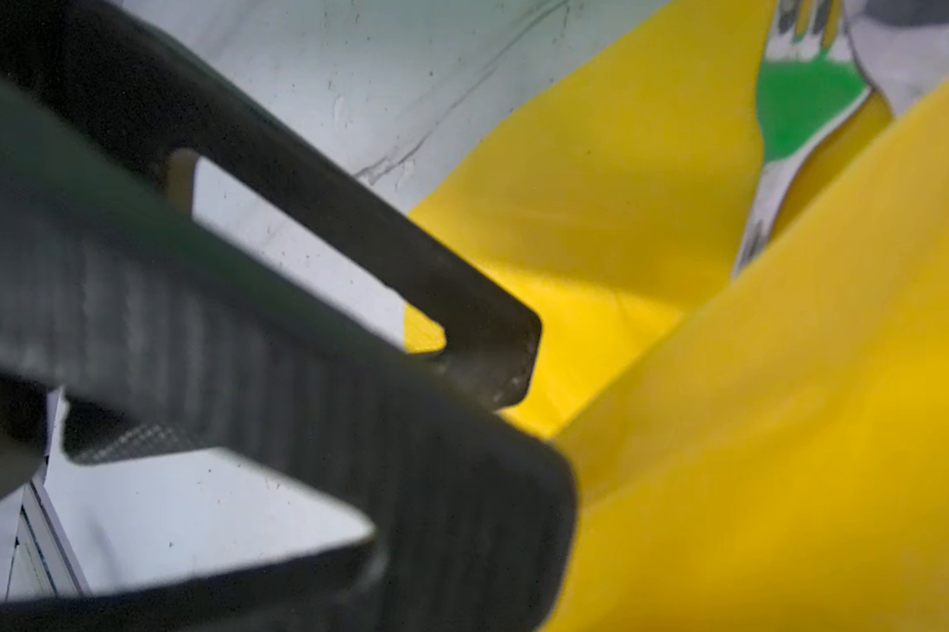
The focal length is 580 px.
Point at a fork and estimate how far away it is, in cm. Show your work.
Pixel: (812, 87)
Edges: (760, 69), (867, 82)
Span in pixels = √((867 − 760)² + (82 − 69)²) = 108 px
Actual span ≈ 2.0 cm
Depth = focal length × actual span / span in pixels = 580 × 2.0 / 108 = 10.7 cm
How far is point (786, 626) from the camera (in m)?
0.101
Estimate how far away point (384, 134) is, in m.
0.202
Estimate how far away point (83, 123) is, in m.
0.086
